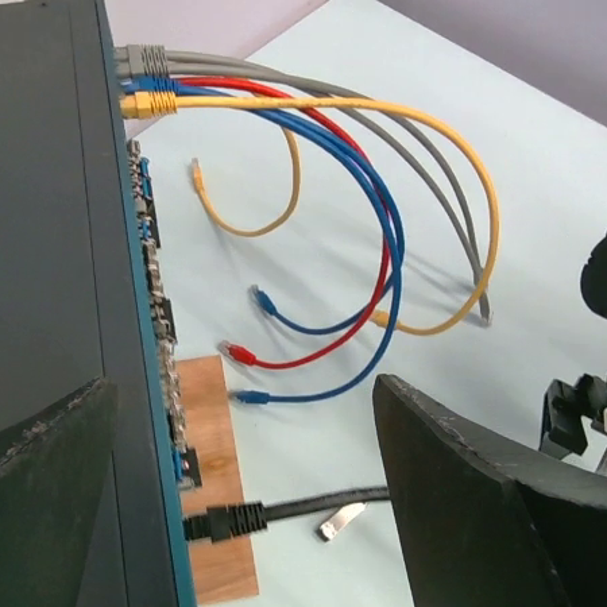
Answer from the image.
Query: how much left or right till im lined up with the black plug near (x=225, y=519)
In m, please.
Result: left: 0.007 m
